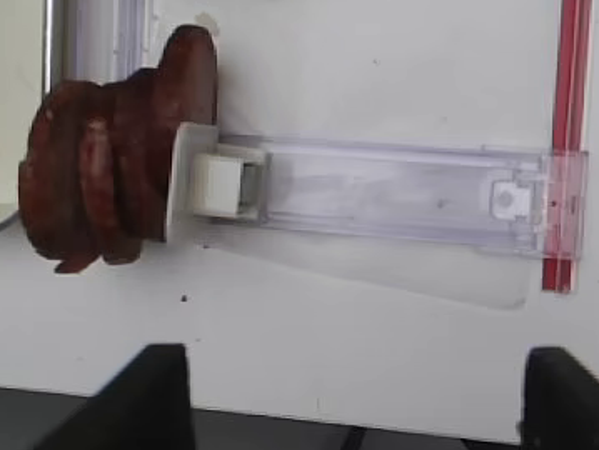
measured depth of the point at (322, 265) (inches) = 12
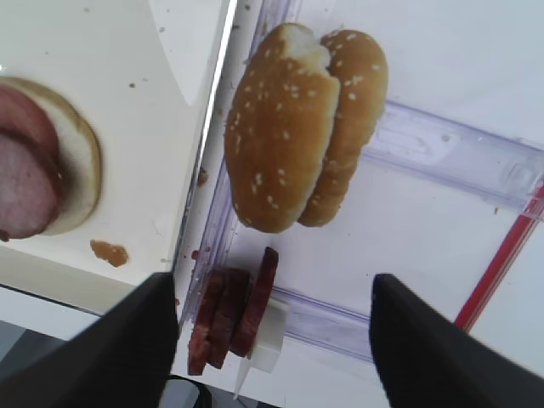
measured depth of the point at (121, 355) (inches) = 3
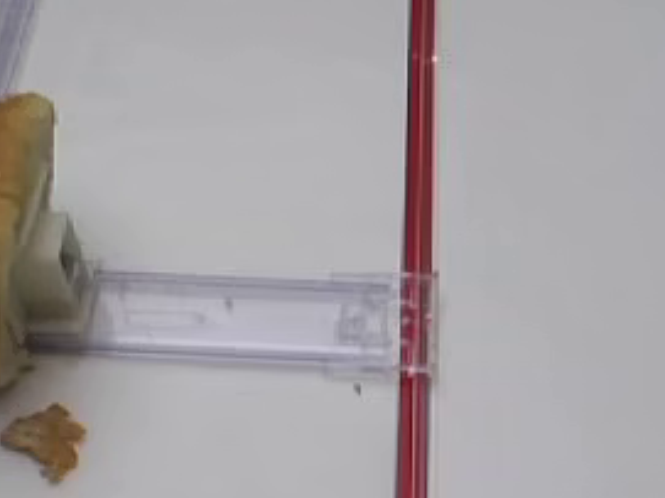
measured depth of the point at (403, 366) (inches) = 15
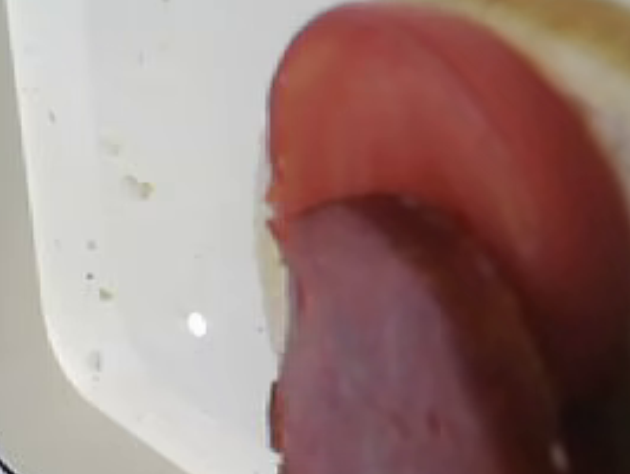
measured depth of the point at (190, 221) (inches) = 9
